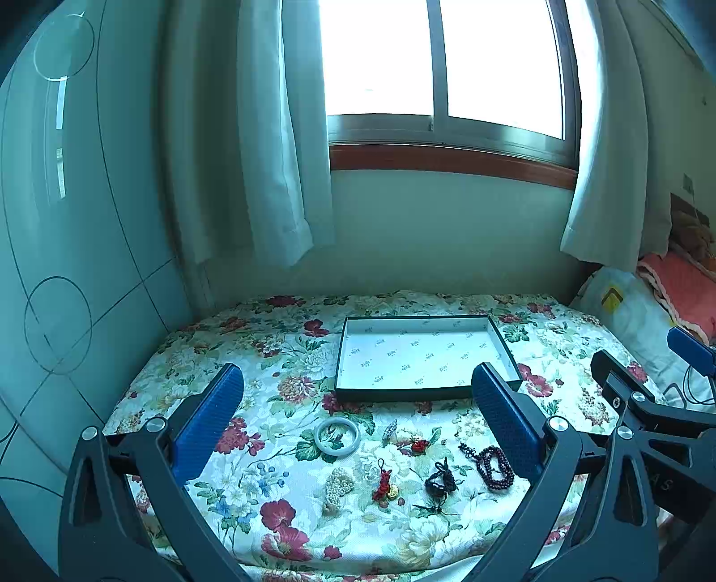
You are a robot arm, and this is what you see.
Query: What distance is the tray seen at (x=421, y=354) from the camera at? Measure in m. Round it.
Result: 0.53 metres
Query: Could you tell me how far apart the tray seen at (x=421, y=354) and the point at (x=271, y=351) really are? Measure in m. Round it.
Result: 0.31 metres
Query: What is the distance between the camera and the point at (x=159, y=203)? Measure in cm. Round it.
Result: 63 centimetres
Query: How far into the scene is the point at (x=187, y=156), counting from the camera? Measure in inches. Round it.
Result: 21 inches
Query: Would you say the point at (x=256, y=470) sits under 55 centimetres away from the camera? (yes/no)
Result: Yes
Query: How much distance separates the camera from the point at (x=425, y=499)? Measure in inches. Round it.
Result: 11 inches
